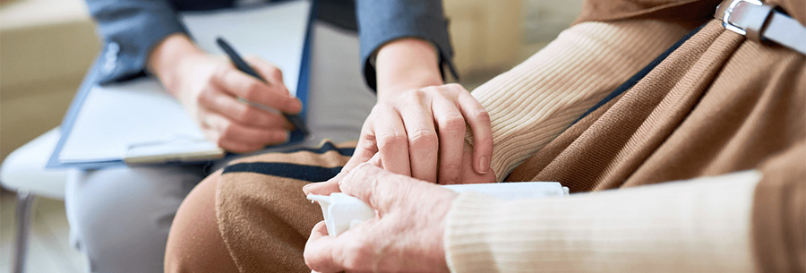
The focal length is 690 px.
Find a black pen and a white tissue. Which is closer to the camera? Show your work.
Black pen: at (253, 73), depth ≈ 74.4 cm
White tissue: at (362, 212), depth ≈ 45.2 cm
Depths: 45.2 < 74.4
Answer: white tissue
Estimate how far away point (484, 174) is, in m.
0.515
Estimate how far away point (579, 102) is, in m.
0.552
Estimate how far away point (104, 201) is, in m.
0.693
